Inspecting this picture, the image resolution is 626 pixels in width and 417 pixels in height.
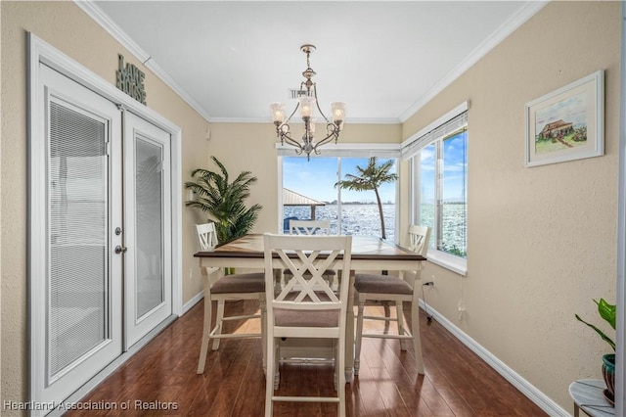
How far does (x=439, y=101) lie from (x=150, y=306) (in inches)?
139

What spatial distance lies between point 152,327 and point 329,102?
3.09 metres

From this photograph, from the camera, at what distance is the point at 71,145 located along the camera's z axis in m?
2.10

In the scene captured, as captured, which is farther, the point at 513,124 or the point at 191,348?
the point at 191,348

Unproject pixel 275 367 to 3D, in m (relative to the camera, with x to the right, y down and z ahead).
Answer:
(-0.24, 1.02, 2.14)

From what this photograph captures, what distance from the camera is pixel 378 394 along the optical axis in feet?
6.94

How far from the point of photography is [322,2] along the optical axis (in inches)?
82.0

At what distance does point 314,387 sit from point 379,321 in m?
1.42

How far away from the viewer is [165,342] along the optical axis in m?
2.94

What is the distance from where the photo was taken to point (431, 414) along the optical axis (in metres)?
1.92

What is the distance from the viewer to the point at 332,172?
4969 mm

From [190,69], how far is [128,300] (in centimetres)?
210

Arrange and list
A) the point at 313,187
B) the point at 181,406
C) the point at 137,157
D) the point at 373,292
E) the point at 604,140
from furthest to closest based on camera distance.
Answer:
the point at 313,187
the point at 137,157
the point at 373,292
the point at 181,406
the point at 604,140

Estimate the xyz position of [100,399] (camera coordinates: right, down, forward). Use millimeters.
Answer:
(-1308, 1176, 2051)

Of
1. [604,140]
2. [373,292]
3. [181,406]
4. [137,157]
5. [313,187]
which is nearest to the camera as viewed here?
[604,140]

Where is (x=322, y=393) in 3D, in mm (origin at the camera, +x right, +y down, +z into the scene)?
(59, 1180, 2135)

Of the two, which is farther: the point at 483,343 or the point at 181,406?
the point at 483,343

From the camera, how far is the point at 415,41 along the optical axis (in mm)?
2572

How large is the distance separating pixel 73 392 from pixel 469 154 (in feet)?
11.2

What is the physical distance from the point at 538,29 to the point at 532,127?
0.60 meters

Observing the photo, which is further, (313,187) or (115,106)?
(313,187)

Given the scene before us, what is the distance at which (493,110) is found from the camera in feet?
8.30

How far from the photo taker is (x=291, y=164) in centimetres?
495
